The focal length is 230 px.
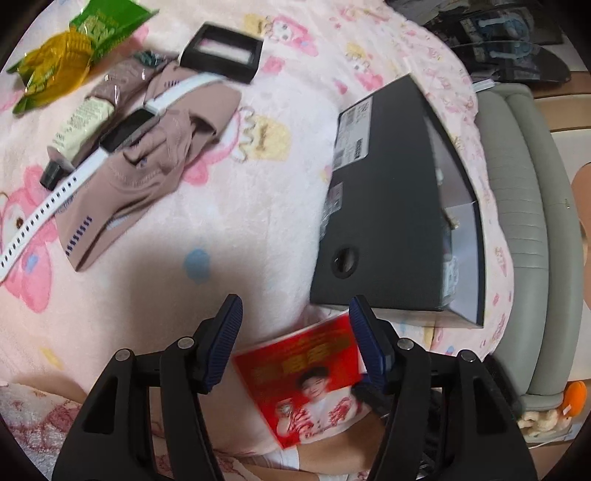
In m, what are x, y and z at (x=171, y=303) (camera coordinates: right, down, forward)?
(-0.067, 0.035, 0.110)

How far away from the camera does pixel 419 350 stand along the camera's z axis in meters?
0.067

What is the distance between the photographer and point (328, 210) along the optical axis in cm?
19.9

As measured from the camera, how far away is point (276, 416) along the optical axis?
5.36 inches

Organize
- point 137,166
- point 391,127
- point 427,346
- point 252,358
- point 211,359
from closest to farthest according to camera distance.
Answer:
point 211,359
point 137,166
point 252,358
point 391,127
point 427,346

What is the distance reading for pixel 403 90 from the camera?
17.5cm

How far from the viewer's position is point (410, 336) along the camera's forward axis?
294mm

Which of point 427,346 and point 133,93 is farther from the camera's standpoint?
point 427,346

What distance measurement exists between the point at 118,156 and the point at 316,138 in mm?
167

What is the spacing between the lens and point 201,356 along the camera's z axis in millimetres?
69

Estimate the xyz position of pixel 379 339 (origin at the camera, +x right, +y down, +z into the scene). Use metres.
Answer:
(0.032, 0.037, 0.076)

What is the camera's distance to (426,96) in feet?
0.623

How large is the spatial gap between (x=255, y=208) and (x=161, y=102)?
0.350 ft

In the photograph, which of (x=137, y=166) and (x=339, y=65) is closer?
(x=137, y=166)

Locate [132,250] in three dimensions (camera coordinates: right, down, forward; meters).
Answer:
(-0.086, 0.005, 0.100)

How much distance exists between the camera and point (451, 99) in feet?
1.697

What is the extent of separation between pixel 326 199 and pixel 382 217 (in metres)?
0.069

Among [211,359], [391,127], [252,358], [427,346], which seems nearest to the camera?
[211,359]

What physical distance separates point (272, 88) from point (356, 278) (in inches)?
7.08

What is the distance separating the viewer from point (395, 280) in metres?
0.127

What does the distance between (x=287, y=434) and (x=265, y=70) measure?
32.8 centimetres

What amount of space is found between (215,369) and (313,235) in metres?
0.130

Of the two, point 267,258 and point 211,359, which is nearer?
point 211,359
